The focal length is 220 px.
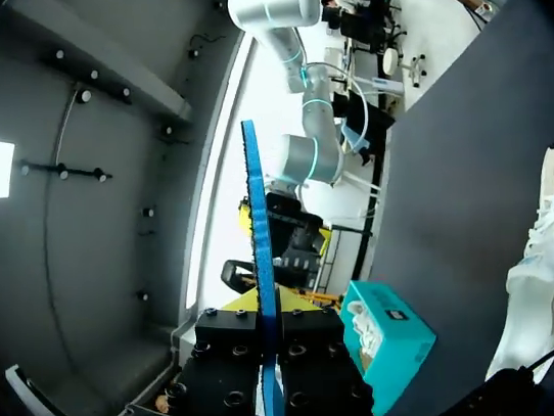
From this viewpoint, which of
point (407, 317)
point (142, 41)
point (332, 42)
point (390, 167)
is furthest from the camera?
point (332, 42)

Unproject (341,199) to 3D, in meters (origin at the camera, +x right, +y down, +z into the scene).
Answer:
(0.958, -0.119, 3.092)

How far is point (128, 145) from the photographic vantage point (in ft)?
7.05

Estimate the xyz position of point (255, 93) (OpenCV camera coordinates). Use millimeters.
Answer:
(-352, -1893, 3210)

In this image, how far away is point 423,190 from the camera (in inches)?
21.01

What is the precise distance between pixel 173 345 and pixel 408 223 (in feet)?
12.43

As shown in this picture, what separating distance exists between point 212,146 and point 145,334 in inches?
134.62

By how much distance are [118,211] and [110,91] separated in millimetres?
1474

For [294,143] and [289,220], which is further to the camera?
[294,143]

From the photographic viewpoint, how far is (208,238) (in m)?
3.38

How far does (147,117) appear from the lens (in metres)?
2.35

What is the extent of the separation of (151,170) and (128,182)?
0.50 m

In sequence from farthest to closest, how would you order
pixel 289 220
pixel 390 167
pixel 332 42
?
pixel 332 42, pixel 390 167, pixel 289 220

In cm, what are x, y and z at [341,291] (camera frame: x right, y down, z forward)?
(101.0, 129.6, 306.8)

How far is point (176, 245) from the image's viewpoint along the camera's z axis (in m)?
3.05

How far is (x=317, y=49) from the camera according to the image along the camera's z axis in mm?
3071

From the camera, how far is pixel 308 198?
314.6 centimetres

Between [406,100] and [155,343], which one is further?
[155,343]

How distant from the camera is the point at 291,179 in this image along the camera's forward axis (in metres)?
0.50

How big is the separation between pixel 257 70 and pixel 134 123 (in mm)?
2253

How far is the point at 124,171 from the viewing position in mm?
2189

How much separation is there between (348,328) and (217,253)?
2974 mm

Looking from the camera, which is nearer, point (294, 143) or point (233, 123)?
point (294, 143)
